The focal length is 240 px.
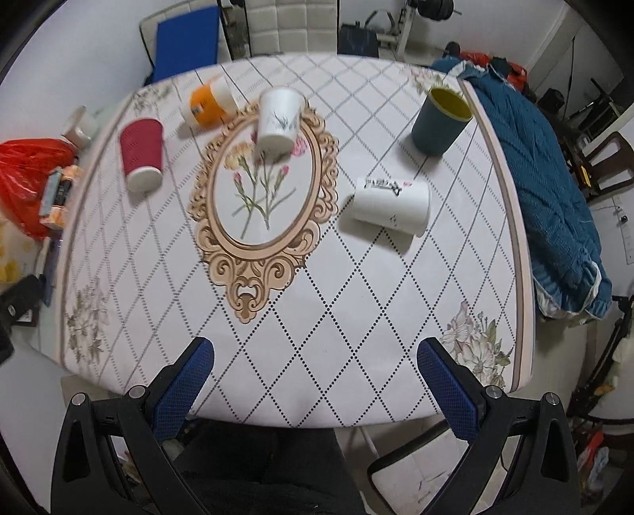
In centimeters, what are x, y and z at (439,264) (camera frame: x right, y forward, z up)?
(17.2, 30.5, 0.5)

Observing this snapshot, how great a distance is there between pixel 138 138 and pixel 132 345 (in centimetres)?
32.7

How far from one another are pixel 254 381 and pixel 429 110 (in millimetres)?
433

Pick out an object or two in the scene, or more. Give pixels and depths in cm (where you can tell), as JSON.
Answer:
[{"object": "red ribbed paper cup", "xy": [142, 155], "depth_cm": 27.6}, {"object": "blue quilt", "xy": [551, 190]}, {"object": "orange-and-white cup", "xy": [208, 102], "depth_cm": 29.3}, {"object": "diamond-pattern cloth", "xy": [357, 301], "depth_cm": 29.6}, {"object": "white paper cup", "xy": [278, 117], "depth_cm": 29.1}]

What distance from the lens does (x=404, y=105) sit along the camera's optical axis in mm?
354

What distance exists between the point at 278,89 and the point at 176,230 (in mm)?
257

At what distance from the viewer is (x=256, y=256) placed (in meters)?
0.305

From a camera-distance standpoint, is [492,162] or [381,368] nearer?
[381,368]

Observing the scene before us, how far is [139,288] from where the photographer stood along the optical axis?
29.5 cm

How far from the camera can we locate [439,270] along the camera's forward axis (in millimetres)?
303

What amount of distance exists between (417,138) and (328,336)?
0.326 meters

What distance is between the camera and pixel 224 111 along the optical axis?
32.1 centimetres

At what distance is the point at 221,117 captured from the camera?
0.331 m

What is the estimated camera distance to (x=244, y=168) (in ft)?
1.071

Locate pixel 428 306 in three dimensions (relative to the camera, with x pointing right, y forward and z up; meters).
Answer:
(0.151, 0.295, -0.051)

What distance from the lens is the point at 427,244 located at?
309 mm

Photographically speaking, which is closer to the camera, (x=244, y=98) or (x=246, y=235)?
(x=246, y=235)
